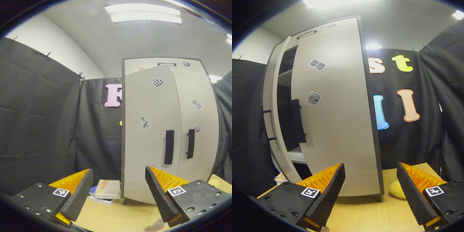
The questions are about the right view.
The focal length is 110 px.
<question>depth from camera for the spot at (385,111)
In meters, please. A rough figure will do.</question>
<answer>About 0.76 m from the camera.</answer>
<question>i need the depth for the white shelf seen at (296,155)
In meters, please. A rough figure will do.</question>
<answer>Looks like 0.52 m.</answer>
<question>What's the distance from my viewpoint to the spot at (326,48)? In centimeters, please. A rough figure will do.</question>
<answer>Around 29 cm.</answer>
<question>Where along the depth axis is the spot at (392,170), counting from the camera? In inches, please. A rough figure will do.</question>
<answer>I'd estimate 26 in.</answer>
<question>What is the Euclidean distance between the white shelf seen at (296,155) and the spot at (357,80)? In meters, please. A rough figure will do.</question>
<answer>About 0.53 m, straight-line.</answer>
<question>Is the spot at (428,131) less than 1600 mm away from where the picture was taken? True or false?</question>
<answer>True</answer>
